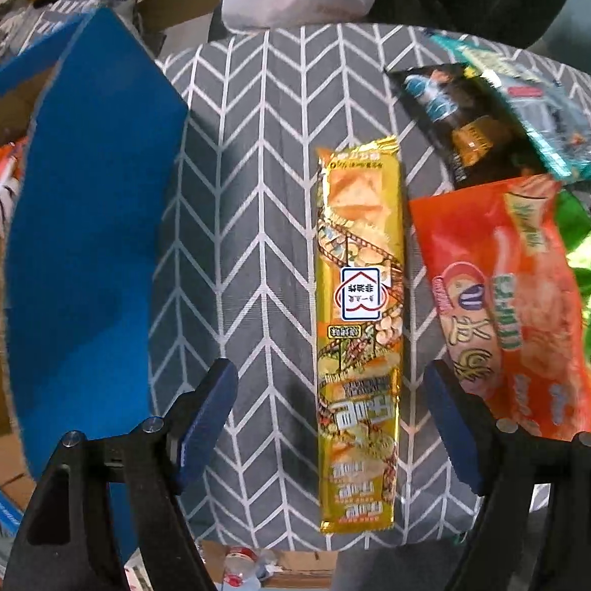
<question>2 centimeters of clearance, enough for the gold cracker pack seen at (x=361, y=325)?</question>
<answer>No.</answer>
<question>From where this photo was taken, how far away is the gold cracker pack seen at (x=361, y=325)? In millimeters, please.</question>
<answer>133 millimeters.</answer>
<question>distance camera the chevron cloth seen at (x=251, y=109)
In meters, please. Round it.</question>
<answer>0.17 meters.</answer>
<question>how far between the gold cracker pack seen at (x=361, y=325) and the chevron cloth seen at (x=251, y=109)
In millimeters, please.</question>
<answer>146 millimeters.</answer>
